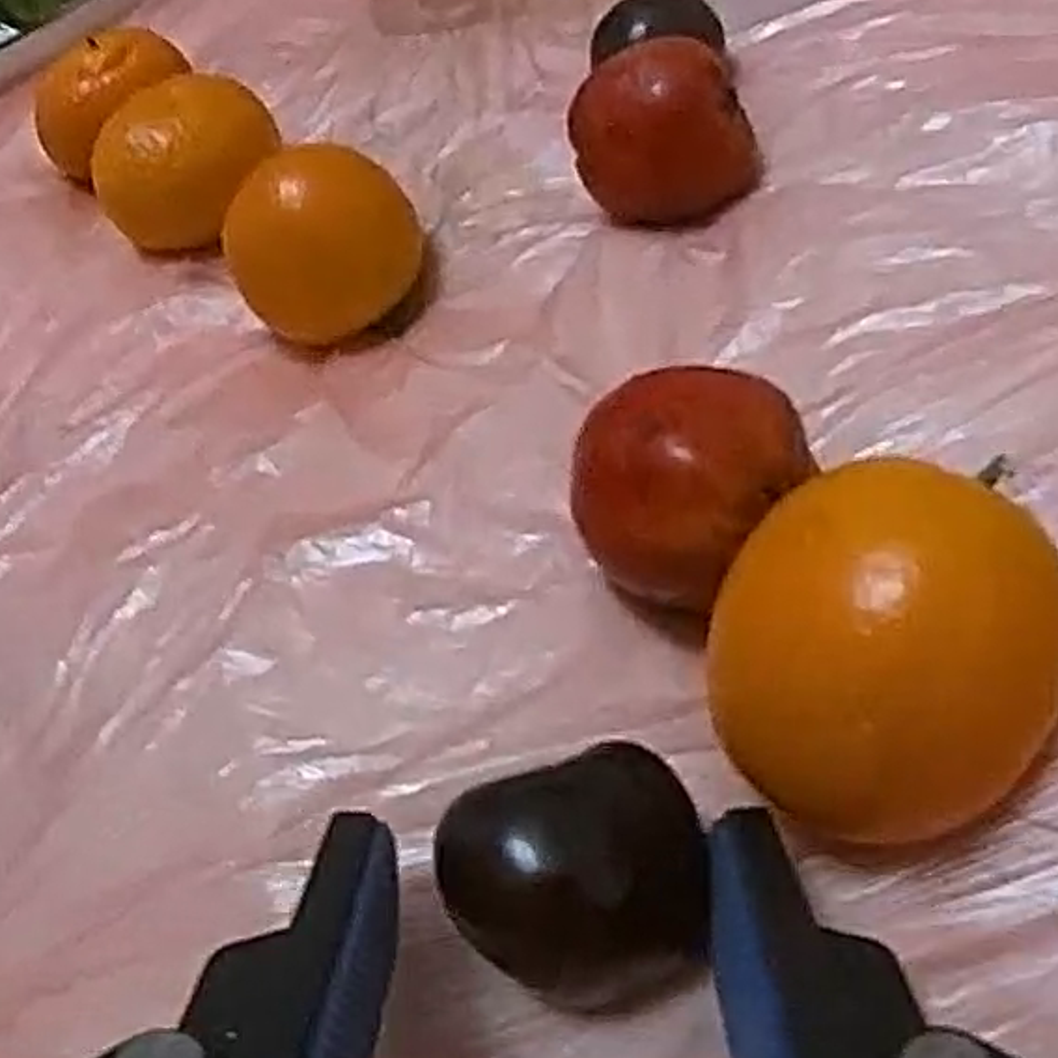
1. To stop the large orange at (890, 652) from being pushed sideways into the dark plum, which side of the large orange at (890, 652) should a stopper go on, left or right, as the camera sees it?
left
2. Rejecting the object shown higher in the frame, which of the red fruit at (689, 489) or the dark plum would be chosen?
the dark plum
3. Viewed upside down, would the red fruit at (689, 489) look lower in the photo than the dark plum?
yes
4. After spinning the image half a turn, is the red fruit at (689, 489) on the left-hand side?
yes
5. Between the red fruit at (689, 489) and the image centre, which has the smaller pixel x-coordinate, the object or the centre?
the centre
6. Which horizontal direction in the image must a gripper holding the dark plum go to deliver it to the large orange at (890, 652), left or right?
right
